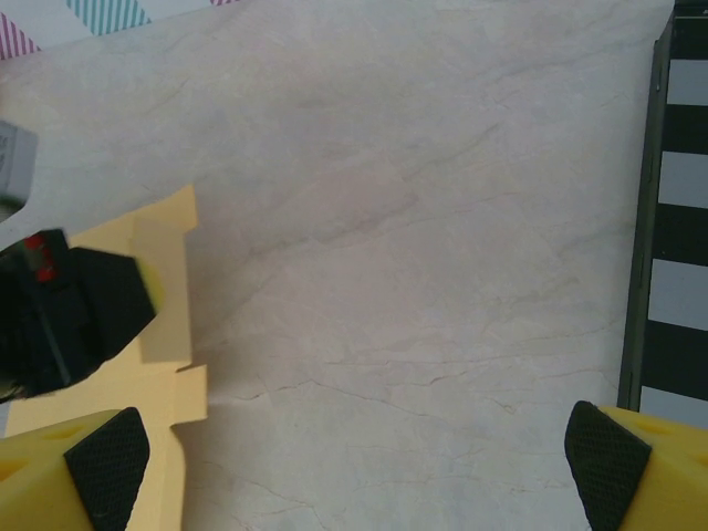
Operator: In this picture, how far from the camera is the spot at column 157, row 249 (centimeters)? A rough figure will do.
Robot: approx. 30 centimeters
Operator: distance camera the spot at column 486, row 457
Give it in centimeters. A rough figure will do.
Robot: approx. 28 centimeters
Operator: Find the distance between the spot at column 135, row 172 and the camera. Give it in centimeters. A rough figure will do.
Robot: approx. 46 centimeters
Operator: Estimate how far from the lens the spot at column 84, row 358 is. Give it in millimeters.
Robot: approx. 184 millimeters
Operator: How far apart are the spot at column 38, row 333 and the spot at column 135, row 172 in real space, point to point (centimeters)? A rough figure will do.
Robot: approx. 33 centimeters
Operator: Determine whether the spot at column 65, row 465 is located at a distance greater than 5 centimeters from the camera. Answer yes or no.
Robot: yes
